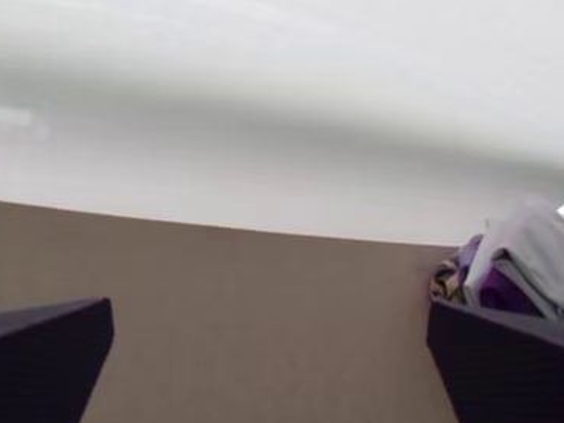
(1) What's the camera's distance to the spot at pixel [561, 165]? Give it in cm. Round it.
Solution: around 89 centimetres
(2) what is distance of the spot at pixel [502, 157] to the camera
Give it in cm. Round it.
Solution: around 81 centimetres
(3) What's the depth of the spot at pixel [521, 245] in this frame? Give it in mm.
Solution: around 611 millimetres
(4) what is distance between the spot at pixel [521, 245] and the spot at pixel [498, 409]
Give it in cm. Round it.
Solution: around 59 centimetres
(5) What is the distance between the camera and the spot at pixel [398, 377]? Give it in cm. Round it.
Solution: around 61 centimetres
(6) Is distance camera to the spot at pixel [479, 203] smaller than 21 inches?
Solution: no
